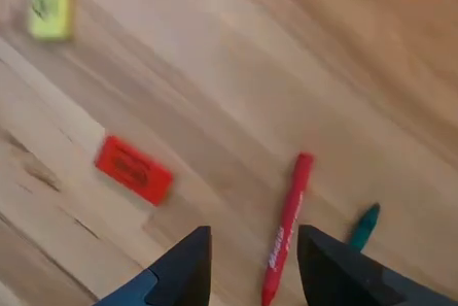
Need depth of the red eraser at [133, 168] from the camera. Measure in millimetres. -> 191 mm or so.
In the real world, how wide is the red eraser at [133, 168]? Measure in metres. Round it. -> About 0.02 m, judging by the image.
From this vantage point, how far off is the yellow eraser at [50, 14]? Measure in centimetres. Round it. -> It's 19 cm away.
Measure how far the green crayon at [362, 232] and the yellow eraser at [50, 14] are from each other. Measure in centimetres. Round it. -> It comes to 21 cm.
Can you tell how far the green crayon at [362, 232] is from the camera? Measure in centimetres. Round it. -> Close to 17 cm.
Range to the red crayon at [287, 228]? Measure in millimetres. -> About 176 mm from the camera.
